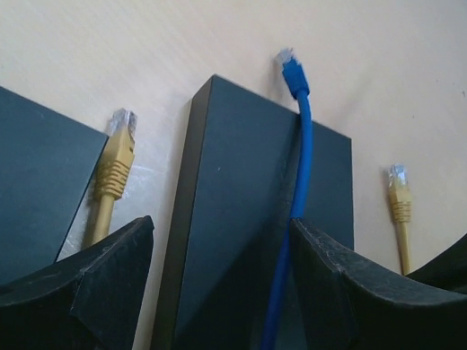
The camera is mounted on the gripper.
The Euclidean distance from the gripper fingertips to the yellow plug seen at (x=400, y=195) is 6.4 in.
